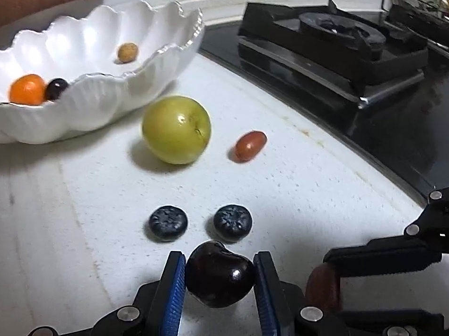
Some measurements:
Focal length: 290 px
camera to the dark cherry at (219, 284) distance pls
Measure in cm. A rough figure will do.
11 cm.
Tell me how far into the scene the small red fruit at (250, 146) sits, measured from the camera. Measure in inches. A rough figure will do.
Its depth is about 8 in.
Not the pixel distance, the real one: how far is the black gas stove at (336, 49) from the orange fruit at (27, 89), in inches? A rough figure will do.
Roughly 12 in in a straight line.
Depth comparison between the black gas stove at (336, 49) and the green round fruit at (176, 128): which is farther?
I'd go with the black gas stove.
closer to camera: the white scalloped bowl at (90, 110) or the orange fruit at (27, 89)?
The white scalloped bowl is closer to the camera.
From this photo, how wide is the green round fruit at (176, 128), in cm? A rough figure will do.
roughly 5 cm
